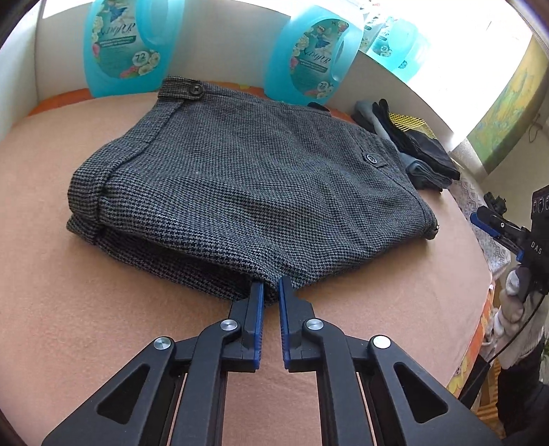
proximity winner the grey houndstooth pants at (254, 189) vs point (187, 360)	point (187, 360)
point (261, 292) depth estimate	10.8 centimeters
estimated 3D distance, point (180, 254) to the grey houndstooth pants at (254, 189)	7.9 centimeters
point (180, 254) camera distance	12.8 centimeters
